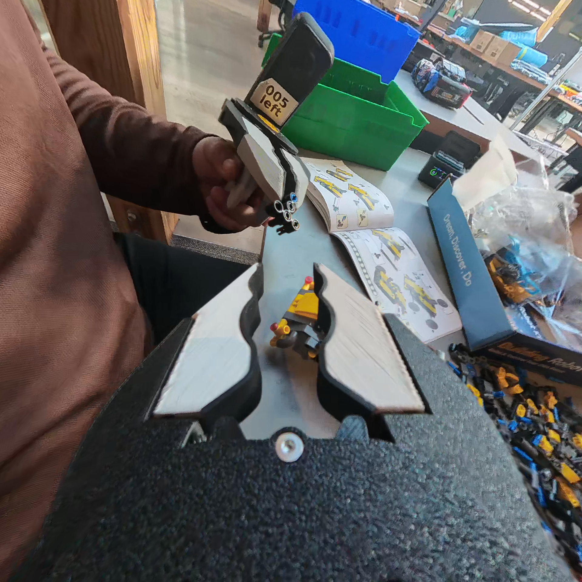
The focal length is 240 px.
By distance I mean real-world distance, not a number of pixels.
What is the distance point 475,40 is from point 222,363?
12.775 feet

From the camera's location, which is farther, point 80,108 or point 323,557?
point 80,108

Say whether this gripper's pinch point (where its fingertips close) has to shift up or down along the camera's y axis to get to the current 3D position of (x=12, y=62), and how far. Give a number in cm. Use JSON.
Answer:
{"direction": "up", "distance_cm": 11.9}

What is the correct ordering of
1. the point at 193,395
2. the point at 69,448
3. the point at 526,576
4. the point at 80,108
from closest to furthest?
the point at 526,576 < the point at 193,395 < the point at 69,448 < the point at 80,108

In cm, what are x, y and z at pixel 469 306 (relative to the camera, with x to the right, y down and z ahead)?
(23.1, 1.9, 31.6)

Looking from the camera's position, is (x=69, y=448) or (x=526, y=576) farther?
(x=69, y=448)

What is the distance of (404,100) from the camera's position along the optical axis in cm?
50.2

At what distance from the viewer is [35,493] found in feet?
0.488

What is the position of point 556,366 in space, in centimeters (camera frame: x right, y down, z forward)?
(31.3, 9.0, 28.8)

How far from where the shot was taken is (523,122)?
13.198 feet

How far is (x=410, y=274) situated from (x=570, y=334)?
22.6cm

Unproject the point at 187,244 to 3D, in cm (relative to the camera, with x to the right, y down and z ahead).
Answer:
(-46.5, -20.9, 109.7)

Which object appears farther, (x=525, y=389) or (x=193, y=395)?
(x=525, y=389)

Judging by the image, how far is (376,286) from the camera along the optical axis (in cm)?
30.8

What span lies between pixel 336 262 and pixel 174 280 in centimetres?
24.1

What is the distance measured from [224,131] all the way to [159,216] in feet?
3.927

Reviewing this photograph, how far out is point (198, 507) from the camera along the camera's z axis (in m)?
0.043

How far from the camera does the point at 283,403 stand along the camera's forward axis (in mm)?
204

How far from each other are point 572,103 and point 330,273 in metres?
5.256

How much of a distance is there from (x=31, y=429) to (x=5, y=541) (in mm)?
66

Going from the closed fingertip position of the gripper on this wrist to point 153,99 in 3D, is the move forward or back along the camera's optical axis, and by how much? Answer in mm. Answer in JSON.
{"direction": "forward", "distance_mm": 547}

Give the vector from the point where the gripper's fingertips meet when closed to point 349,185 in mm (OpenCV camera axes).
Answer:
(93, -155, 238)

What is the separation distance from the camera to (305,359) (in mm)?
231

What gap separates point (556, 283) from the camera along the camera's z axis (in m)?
0.299

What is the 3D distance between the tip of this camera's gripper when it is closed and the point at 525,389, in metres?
0.332

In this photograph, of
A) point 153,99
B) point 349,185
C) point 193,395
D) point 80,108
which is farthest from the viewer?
point 153,99

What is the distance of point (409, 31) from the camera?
0.558m
